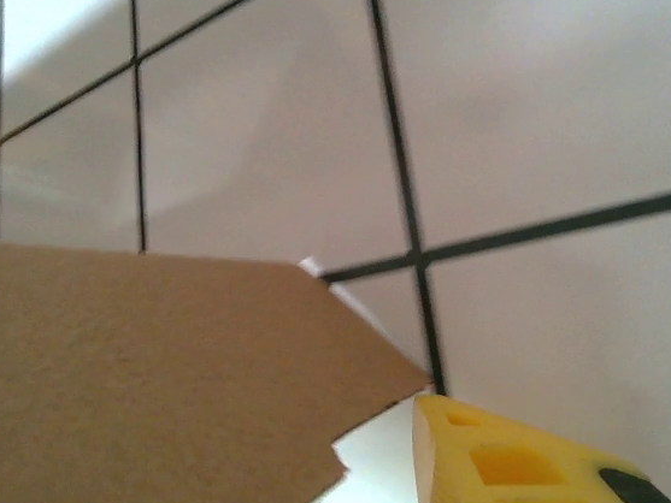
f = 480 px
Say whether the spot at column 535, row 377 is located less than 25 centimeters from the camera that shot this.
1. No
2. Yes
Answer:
2.
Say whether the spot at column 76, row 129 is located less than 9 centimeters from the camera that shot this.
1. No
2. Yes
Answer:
1.
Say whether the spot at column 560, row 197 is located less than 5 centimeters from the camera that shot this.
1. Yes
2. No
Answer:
2.
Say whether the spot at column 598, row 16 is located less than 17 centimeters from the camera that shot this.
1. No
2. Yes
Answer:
2.
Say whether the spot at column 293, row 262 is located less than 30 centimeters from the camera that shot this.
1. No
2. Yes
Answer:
2.
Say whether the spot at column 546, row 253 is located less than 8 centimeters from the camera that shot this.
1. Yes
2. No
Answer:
2.
